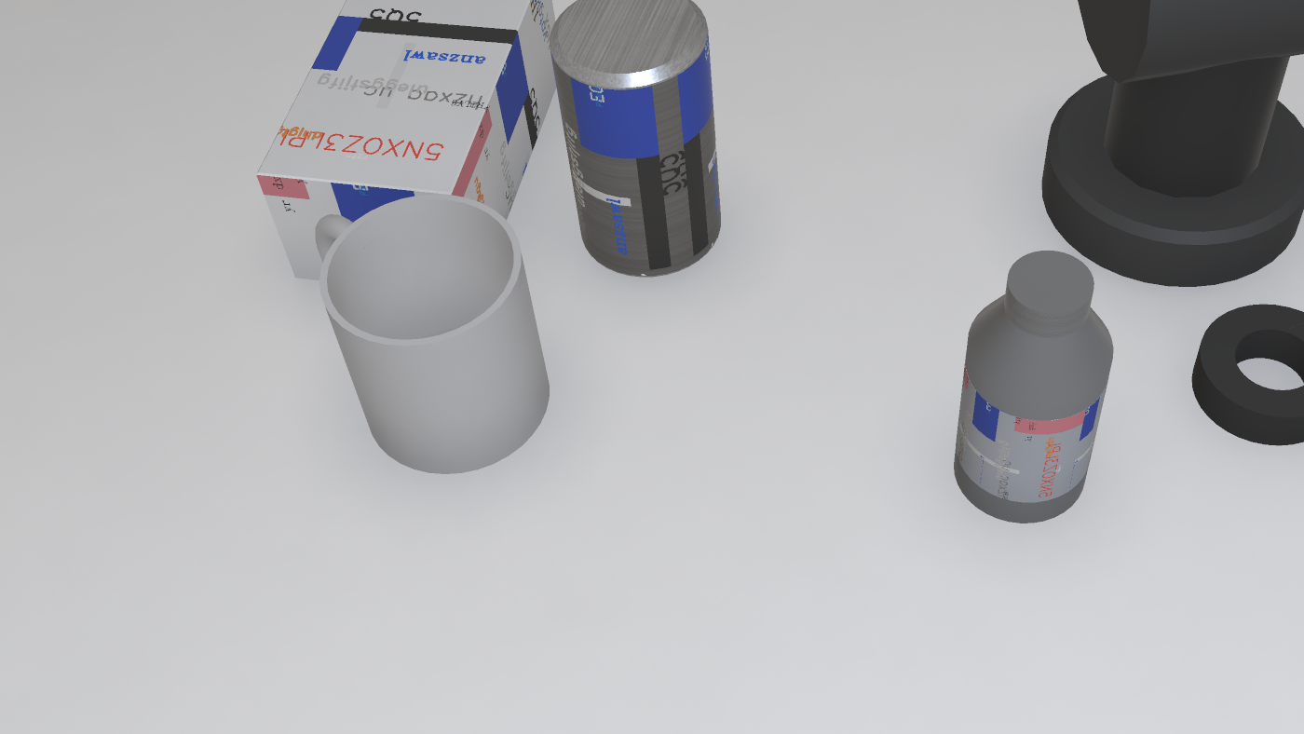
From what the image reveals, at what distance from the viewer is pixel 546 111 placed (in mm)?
814

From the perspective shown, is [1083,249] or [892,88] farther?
[892,88]

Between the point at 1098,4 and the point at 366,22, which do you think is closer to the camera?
the point at 1098,4

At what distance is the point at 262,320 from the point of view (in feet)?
2.438

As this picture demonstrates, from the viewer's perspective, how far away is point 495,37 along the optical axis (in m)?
0.749

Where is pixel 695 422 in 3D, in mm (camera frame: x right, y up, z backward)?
(18, -24, -686)

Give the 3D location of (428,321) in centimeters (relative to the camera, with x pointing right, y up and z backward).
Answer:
(-10.0, 2.0, -71.8)

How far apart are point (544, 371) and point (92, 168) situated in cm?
29.0

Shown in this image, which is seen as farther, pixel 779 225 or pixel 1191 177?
pixel 779 225

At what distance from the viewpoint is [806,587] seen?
63.2cm

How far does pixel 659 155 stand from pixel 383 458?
0.175 metres

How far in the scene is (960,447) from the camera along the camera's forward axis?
637 mm

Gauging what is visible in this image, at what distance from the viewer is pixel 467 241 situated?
67.9 cm

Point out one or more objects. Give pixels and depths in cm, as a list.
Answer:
- can [639, 131]: 66.5 cm

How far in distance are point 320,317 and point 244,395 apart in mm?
52

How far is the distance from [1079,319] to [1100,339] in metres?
0.022

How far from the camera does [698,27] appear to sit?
661 millimetres

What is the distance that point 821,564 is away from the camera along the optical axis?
63.7 centimetres
